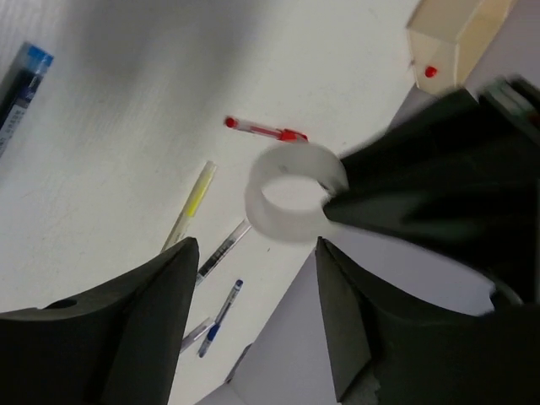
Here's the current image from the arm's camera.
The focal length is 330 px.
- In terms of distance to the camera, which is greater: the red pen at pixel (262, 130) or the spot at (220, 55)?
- The more distant is the red pen at pixel (262, 130).
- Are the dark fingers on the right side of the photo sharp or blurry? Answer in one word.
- Blurry
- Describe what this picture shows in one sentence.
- Black gripper fingers and a pale ring are seen above a white surface with several pens and markers scattered on it.
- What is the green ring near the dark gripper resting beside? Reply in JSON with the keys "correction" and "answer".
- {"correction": "The ring is white, not green.", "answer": "It is right beside the tips of dark, blurry gripper-like fingers."}
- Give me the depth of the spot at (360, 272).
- Looks like 4.0 inches.
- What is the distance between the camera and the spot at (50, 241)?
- 8.4 inches from the camera.
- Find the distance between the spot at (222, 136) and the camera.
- It's roughly 11.3 inches from the lens.
